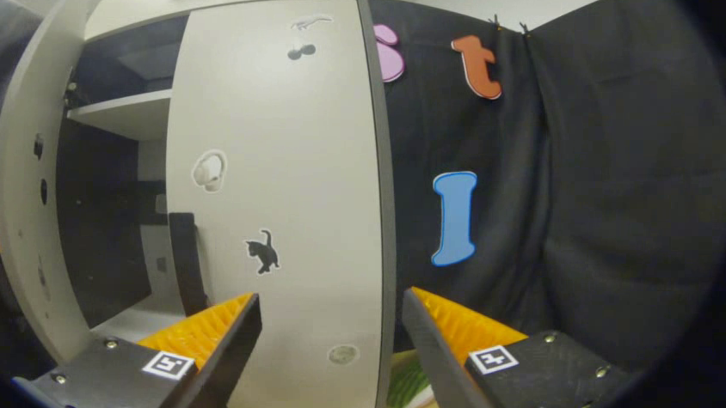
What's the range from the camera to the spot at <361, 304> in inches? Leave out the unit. 12.9
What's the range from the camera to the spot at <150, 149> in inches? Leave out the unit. 19.5
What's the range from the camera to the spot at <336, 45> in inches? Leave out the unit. 11.6
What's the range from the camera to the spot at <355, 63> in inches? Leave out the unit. 11.8
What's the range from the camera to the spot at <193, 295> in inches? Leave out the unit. 9.6
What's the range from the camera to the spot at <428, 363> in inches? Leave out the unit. 4.0
